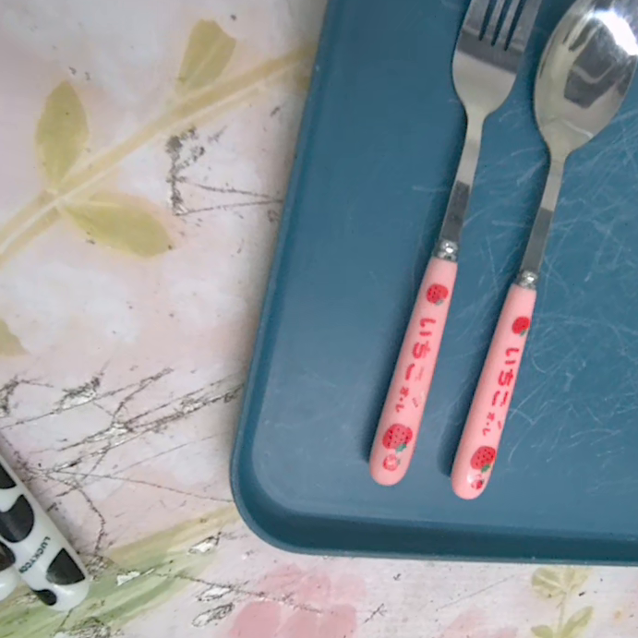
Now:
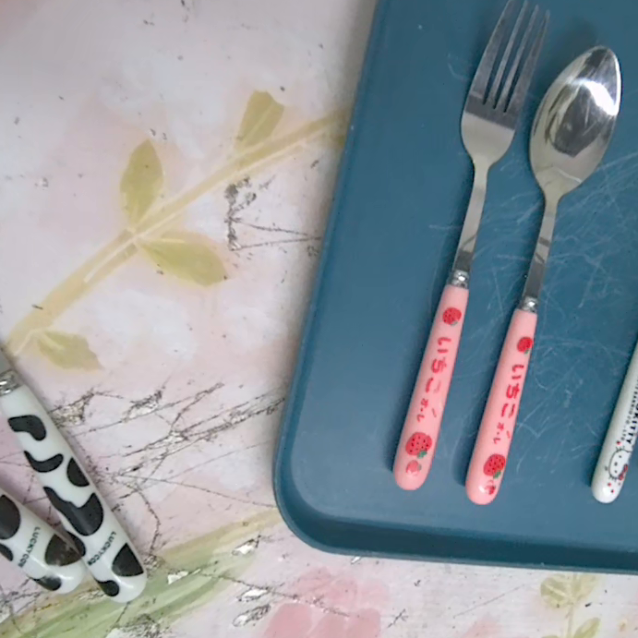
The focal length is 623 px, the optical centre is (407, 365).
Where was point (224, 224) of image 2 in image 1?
[167, 184]
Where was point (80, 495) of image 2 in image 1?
[5, 498]
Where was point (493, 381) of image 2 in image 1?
[484, 366]
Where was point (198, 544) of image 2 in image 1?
[149, 543]
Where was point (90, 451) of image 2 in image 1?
[19, 445]
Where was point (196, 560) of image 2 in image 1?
[148, 560]
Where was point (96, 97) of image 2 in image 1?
out of view
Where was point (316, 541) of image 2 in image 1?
[281, 541]
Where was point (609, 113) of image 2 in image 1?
[631, 52]
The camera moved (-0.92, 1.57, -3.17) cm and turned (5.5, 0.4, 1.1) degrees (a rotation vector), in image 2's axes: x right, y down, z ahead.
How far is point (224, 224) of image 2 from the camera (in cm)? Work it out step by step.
In image 1: (167, 184)
Lens distortion: small, but non-square pixels can throw off triangulation
Depth ≈ 22.3 cm
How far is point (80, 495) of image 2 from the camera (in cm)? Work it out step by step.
In image 1: (5, 498)
Lens distortion: small, but non-square pixels can throw off triangulation
Depth ≈ 21.3 cm
